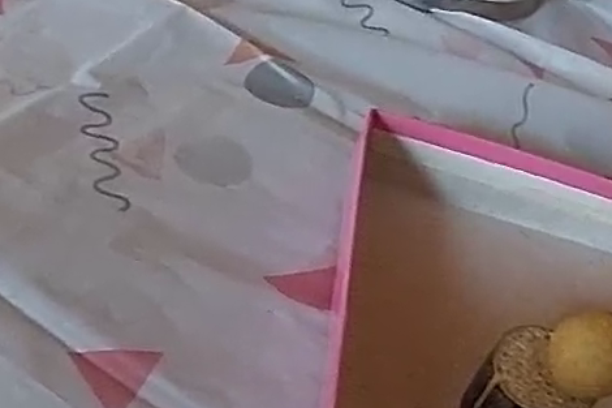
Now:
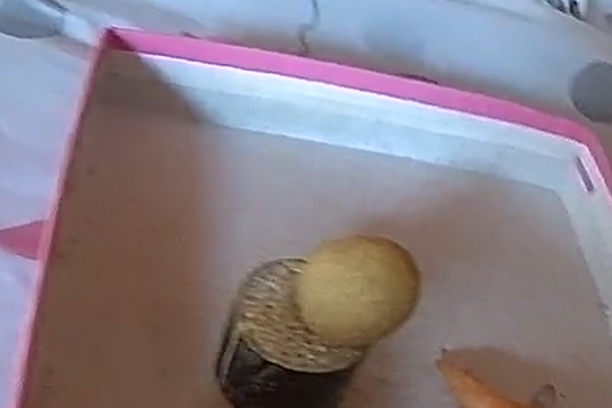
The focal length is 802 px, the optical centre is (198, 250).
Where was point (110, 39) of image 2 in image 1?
[373, 120]
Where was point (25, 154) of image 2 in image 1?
[289, 212]
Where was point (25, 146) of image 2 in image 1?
[289, 204]
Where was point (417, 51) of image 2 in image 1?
[608, 154]
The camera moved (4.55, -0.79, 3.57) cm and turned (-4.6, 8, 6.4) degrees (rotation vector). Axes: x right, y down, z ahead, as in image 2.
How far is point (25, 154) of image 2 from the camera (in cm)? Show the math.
Match in image 1: (289, 212)
Lens distortion: small
Without the rotation = (289, 212) rotated by (4.6, -8, -6.4) degrees = (169, 144)
Parallax in x = 169 - 25 = 144 px
Pixels from centre = 169 - 198 = -29 px
Depth = (focal length * move right - pixels from centre * move ahead) / parallax = (802 * 4.55 - (-29) * 3.57) / 144 = (3649.1 - (-103.53)) / 144 = 3752.63 / 144 = 26.1 cm
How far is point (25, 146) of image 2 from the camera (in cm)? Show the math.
Match in image 1: (289, 204)
Lens distortion: small
Without the rotation = (289, 204) rotated by (4.6, -8, -6.4) degrees = (168, 136)
Parallax in x = 168 - 25 = 143 px
Pixels from centre = 168 - 198 = -30 px
Depth = (focal length * move right - pixels from centre * move ahead) / parallax = (802 * 4.55 - (-30) * 3.57) / 143 = (3649.1 - (-107.1)) / 143 = 3756.2 / 143 = 26.3 cm
